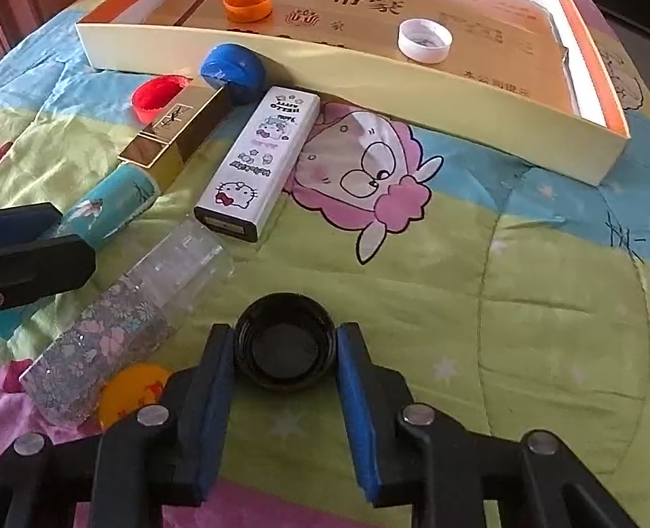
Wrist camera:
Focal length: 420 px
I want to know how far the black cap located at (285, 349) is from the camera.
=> 12.4 cm
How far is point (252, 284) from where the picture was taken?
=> 14.1 cm
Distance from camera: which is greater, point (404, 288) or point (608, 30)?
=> point (608, 30)
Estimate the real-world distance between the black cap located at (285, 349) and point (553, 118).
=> 14.4 cm
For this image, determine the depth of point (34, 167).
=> 16.6 cm
